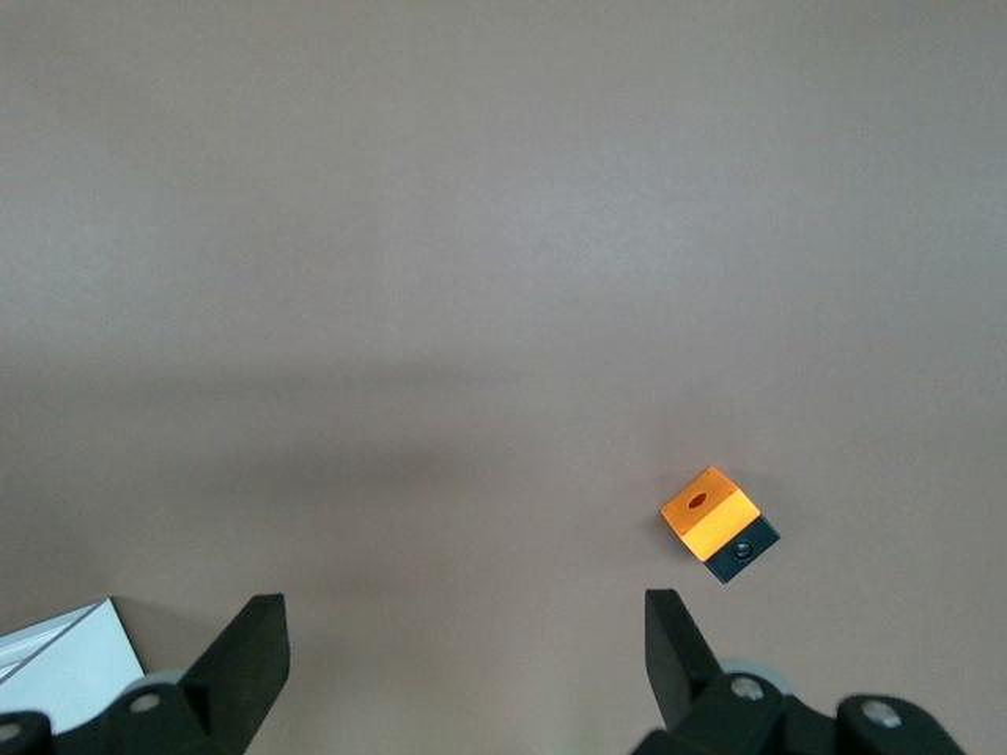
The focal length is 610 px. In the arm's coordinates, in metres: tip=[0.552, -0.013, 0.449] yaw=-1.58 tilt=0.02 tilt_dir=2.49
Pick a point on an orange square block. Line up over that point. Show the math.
Orange square block: at (716, 519)
Where the gripper would land: (497, 381)
Offset right in the picture ~ 0.199 m
Offset up in the picture ~ -0.121 m
Picture right, in the arm's axes = (cos(yaw), sin(yaw)) = (cos(-1.58), sin(-1.58)) = (-0.009, -1.000)
Picture up, in the arm's axes = (-sin(yaw), cos(yaw)) = (1.000, -0.009)
Move = offset right * picture right + offset up * picture up = 0.199 * (-0.009, -1.000) + (-0.121) * (1.000, -0.009) = (-0.123, -0.198) m
New position = tip + move = (0.552, -0.013) + (-0.123, -0.198) = (0.429, -0.211) m
Length of the move = sqrt((-0.123)**2 + (-0.198)**2) = 0.233 m
Already lined up (within 0.02 m)? 0.233 >= 0.02, so no
